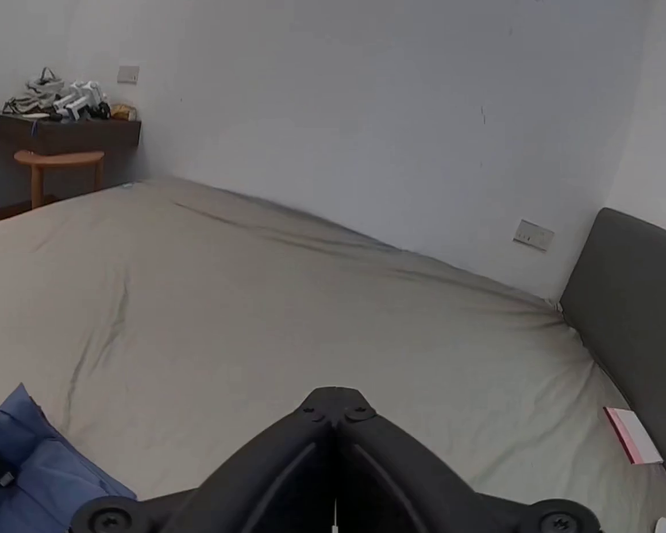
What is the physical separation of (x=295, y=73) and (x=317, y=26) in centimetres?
23.3

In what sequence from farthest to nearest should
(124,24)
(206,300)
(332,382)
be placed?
(124,24) → (206,300) → (332,382)

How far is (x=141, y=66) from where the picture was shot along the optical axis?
1.344 meters

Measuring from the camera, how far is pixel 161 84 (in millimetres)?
1360

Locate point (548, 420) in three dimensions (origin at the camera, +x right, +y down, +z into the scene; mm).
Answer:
(483, 354, 579)

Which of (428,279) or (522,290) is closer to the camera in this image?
(428,279)

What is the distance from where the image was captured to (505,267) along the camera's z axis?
4.323ft

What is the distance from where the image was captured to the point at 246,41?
1211 mm

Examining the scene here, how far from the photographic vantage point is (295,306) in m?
0.779

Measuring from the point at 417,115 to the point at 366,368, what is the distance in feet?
3.345

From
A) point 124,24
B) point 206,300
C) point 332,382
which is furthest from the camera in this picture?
point 124,24

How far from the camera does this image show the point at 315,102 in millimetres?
1257

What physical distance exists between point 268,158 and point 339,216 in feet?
1.362

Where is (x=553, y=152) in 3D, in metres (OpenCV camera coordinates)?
(0.923, -0.469, 1.103)

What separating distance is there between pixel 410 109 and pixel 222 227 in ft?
2.830

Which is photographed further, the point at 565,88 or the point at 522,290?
the point at 522,290

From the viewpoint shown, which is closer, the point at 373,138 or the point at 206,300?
the point at 206,300

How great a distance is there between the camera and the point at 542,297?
1.313 meters

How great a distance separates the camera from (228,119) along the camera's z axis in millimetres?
1359

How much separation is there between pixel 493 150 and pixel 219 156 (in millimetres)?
1227

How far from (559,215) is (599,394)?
0.800m

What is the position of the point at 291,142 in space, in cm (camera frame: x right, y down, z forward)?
(-18.2, -53.8, 134.1)

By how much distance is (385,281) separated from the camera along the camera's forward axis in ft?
3.407
